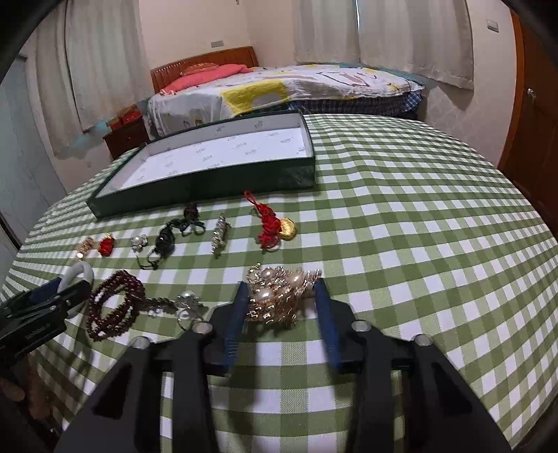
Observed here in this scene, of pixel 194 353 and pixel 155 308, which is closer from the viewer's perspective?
pixel 194 353

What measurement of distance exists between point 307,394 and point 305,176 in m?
0.180

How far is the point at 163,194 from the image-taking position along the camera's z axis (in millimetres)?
214

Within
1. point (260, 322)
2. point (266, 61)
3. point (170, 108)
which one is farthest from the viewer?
point (266, 61)

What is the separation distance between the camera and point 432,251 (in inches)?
5.52

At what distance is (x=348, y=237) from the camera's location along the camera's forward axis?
0.533ft

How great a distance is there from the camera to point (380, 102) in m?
0.859

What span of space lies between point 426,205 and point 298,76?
0.812 metres

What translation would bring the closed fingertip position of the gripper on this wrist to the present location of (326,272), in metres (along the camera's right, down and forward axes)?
(0.029, -0.010, 0.014)

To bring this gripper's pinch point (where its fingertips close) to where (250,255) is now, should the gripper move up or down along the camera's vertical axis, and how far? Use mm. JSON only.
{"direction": "up", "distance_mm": 20}

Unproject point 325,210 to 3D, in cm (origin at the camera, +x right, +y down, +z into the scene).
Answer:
(3.9, -2.0, 18.8)

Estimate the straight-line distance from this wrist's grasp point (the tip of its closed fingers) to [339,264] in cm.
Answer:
4.5

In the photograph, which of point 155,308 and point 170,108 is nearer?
point 155,308

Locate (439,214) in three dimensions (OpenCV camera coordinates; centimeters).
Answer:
(15.4, -1.8, 16.8)

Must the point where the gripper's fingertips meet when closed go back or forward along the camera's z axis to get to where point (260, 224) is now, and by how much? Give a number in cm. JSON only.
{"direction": "forward", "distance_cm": 5.4}

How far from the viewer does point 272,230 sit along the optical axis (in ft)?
0.541

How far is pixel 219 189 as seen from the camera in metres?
0.212

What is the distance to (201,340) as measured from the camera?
0.217ft

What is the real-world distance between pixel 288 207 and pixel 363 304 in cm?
11.1

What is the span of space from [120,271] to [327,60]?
208.5 cm

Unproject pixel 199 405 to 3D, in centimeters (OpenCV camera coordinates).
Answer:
(-2.2, 4.5, 3.9)

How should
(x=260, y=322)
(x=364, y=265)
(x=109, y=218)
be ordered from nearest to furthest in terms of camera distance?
(x=260, y=322), (x=364, y=265), (x=109, y=218)

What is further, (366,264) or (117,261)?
(117,261)

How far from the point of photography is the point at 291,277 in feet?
0.415

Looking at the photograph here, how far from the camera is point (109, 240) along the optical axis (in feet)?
0.603

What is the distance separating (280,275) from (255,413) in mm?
85

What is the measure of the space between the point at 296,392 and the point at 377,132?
387 mm
